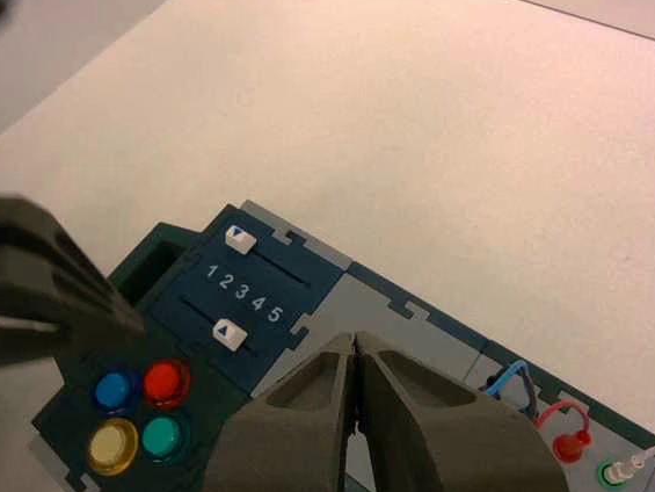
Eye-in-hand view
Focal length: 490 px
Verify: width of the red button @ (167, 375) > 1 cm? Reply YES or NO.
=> YES.
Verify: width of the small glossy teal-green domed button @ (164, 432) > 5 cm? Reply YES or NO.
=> NO.
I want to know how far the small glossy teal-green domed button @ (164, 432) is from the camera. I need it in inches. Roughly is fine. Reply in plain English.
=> The estimated depth of the small glossy teal-green domed button @ (164, 432) from the camera is 11 in.
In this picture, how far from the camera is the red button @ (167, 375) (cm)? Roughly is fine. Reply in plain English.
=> In camera coordinates, the red button @ (167, 375) has a depth of 31 cm.
